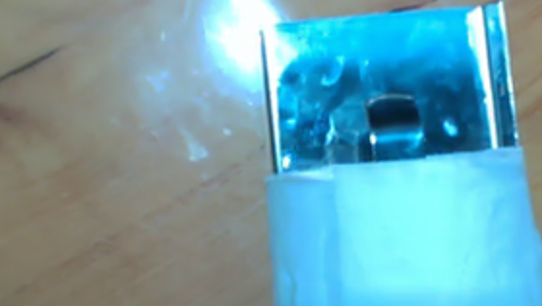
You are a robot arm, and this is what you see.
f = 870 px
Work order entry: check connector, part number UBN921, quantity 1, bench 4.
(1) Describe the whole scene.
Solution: A shiny, blue-tinted metal end with a dark squarish opening sticks out of a pale, smooth body on the right side of the view. Behind it is a light brown surface with wood grain and a dark streak near the left edge. A bright white glare shines on the surface near the top.
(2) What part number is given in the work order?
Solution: The part number is UBN921.
(3) How much distance separates the camera from the point @ (409, 260)? Reply in plain English.
Solution: From where the picture was taken, the point @ (409, 260) is about 0.257 meters away.
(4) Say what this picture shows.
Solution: It shows a close view of a shiny metal piece, looking like a USB plug, with a pale blue-white body, against a wood-grained surface.
(5) When you look at this photo, can you tell me which of the two, the surface at (419, 262) or the surface at (430, 91), is positioned farther away from the camera that took it? Reply in plain English.
Solution: Given the surface at (419, 262) and the surface at (430, 91), the farther one from the lens is the surface at (430, 91).
